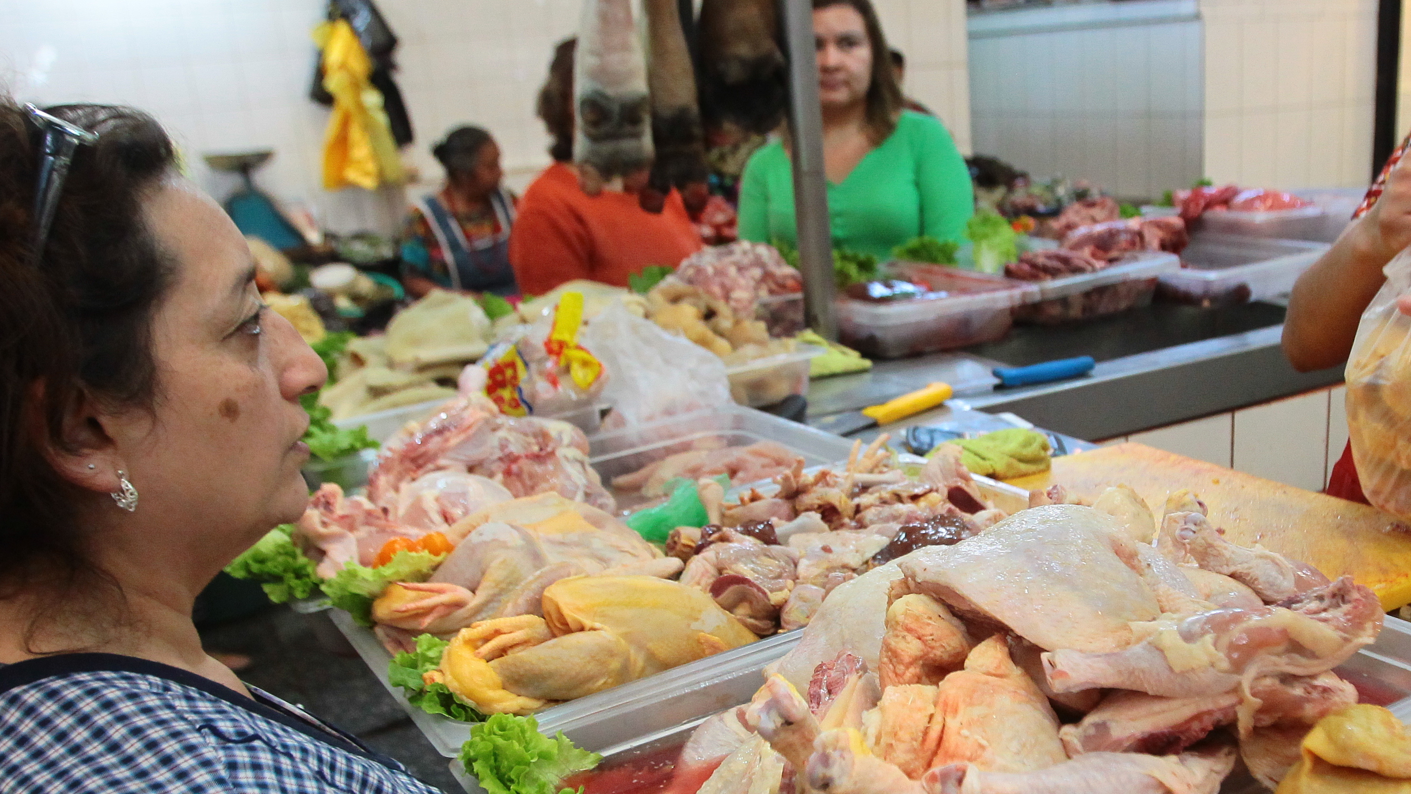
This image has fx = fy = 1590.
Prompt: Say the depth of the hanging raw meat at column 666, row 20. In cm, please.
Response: 209.5 cm, roughly.

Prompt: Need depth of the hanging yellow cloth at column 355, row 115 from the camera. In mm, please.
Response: Roughly 4117 mm.

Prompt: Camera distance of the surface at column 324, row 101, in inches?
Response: Roughly 164.8 in.

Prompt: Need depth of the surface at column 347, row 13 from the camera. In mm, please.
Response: The camera is 4065 mm from the surface at column 347, row 13.

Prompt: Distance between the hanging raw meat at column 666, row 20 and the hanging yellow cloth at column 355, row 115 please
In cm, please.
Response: About 233.5 cm, straight-line.

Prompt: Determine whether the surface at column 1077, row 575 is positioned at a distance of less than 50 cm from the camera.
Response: Nope.

